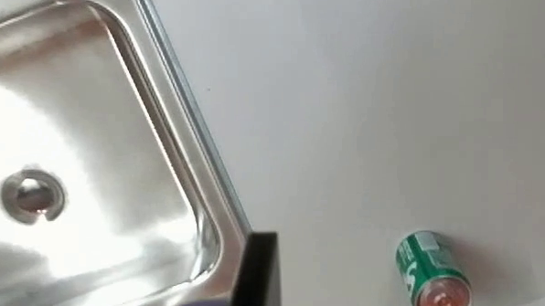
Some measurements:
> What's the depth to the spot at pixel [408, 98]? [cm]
64.3
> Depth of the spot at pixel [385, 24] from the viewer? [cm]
62.3
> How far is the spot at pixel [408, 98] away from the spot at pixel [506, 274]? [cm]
22.4
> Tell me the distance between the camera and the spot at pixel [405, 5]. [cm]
61.7
